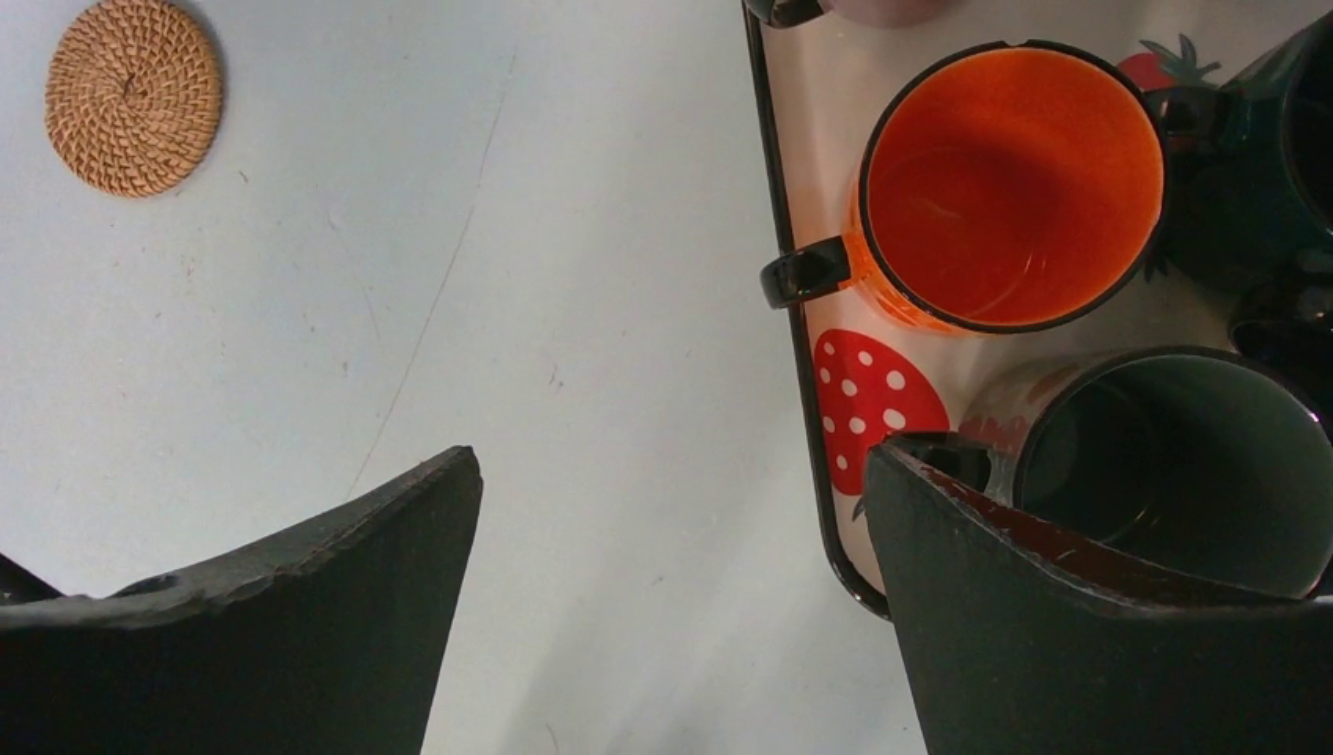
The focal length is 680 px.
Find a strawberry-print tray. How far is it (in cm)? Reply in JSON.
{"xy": [890, 378], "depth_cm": 28.9}
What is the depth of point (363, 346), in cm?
32.7
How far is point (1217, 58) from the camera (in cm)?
26.8
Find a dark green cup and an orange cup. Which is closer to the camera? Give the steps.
Dark green cup: at (1252, 126), depth ≈ 20.3 cm
Orange cup: at (1011, 180), depth ≈ 26.9 cm
Compare the depths: 20.3 < 26.9
Answer: dark green cup
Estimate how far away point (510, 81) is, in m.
0.313
